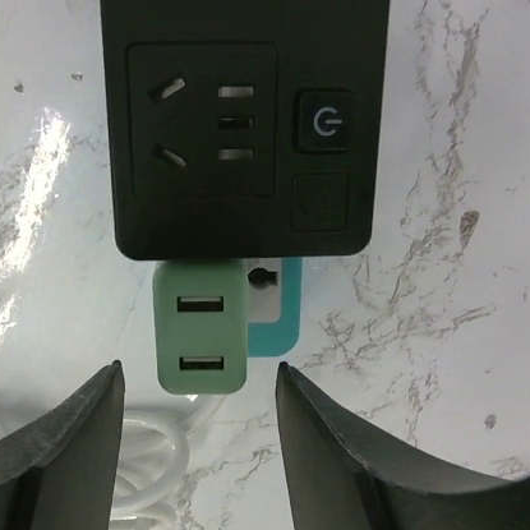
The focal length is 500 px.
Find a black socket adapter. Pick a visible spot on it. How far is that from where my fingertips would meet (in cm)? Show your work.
Where the fingertips would meet: at (199, 377), depth ≈ 14.9 cm
Black socket adapter: at (243, 102), depth ≈ 10.4 cm
Ahead = object depth − fingertip depth = 10.4 − 14.9 = -4.5 cm
Right of the fingertips ≈ 1.0 cm
Down from the fingertips ≈ -6.4 cm
Distance = √(ahead² + right² + down²) = √((-4.5)² + 1.0² + (-6.4)²) = 7.9 cm
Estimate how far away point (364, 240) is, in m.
0.115
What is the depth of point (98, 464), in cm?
11.3
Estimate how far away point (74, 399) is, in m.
0.116
